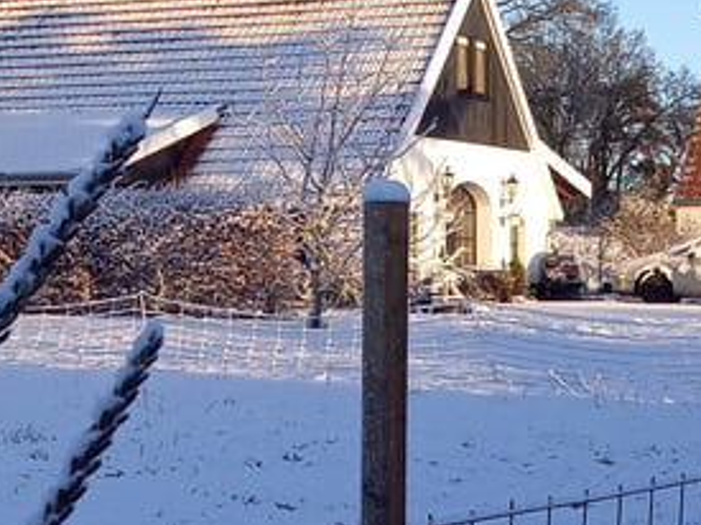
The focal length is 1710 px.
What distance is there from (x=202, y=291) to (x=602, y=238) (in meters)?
14.4

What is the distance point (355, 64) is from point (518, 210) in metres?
5.20

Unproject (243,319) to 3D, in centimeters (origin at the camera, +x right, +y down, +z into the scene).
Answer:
(-134, 71, 2144)

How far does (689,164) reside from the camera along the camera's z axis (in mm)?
34650

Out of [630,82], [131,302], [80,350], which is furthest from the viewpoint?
[630,82]

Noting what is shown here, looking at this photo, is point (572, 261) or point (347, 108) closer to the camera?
point (347, 108)

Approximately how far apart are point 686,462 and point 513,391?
10.7 ft

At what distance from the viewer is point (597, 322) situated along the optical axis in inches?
847

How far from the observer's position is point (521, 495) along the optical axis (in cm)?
996

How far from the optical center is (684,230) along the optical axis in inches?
1317

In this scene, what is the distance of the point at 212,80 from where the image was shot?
96.3 feet

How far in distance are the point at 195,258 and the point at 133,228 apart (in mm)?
989

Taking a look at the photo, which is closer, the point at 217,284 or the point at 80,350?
the point at 80,350

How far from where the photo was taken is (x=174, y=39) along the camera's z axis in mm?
30634

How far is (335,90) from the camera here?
25576mm

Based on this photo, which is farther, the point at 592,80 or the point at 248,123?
the point at 592,80

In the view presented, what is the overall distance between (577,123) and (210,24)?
21791 mm

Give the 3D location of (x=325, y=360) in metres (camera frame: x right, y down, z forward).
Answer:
(-0.24, 0.91, 16.09)

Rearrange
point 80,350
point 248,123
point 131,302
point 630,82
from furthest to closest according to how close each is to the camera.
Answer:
1. point 630,82
2. point 248,123
3. point 131,302
4. point 80,350

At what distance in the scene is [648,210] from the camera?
114 ft

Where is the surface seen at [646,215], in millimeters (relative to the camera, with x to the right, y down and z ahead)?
(5920, -956, 34569)

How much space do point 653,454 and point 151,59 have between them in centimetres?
2037

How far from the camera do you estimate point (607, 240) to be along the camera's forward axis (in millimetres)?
34627
